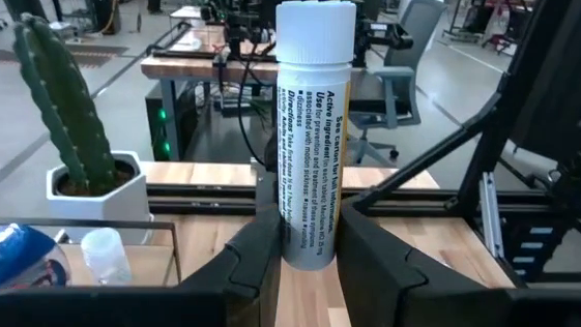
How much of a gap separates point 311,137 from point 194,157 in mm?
2242

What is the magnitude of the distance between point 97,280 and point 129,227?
0.143 m

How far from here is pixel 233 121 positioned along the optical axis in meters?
2.774

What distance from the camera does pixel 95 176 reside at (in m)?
0.476

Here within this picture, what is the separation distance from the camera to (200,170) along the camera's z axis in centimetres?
76.5

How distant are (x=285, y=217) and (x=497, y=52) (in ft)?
22.193

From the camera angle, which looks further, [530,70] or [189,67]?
[189,67]

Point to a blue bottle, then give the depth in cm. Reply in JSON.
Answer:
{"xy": [1, 269], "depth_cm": 23.9}

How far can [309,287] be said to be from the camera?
1.702 ft

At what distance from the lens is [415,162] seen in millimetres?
623

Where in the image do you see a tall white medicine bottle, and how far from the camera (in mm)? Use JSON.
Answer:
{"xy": [314, 129], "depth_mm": 86}

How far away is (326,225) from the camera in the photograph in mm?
98

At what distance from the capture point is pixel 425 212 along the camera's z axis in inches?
26.83

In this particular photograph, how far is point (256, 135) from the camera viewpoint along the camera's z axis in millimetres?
2690

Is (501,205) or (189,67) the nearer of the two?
(501,205)

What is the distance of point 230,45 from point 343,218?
1666 millimetres

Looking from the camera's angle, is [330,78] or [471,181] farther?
[471,181]

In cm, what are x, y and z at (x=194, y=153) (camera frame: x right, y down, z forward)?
(-66.2, -6.8, 228.7)

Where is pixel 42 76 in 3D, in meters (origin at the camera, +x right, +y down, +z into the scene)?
(-0.305, -0.108, 0.402)
